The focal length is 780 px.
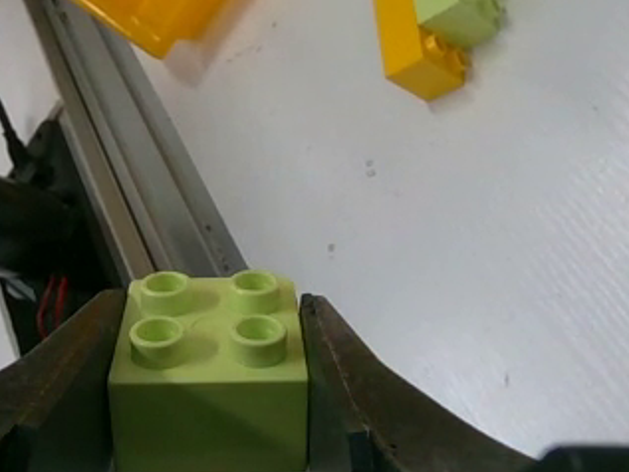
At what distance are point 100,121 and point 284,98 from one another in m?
0.201

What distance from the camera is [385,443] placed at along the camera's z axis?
0.080 metres

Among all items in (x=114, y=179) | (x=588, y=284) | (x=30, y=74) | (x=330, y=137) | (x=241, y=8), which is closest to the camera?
(x=588, y=284)

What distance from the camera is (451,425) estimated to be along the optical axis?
0.286ft

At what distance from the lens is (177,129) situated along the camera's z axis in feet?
1.521

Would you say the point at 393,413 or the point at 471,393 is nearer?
the point at 393,413

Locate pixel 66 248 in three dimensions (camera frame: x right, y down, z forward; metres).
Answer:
(-0.159, 0.008, 0.487)

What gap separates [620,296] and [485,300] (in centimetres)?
5.0

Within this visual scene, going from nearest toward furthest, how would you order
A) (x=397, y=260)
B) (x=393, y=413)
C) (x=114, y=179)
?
1. (x=393, y=413)
2. (x=397, y=260)
3. (x=114, y=179)

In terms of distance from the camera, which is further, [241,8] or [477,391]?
[241,8]

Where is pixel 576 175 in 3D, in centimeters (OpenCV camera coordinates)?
(9.5, -2.2, 29.2)

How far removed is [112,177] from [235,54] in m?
0.134

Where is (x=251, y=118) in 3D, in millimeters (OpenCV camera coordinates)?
(-35, -64, 421)

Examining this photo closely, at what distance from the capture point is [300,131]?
1.288 feet

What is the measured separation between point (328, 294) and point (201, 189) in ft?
0.428

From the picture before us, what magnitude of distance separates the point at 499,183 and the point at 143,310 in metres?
0.205

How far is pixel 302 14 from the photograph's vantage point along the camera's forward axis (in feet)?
1.346

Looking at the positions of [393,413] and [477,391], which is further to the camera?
[477,391]

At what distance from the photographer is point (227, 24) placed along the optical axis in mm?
453

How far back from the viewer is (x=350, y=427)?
8.4 cm

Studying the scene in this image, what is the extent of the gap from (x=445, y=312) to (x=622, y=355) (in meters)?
0.070

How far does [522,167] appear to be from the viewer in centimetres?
30.7

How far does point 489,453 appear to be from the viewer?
78 millimetres
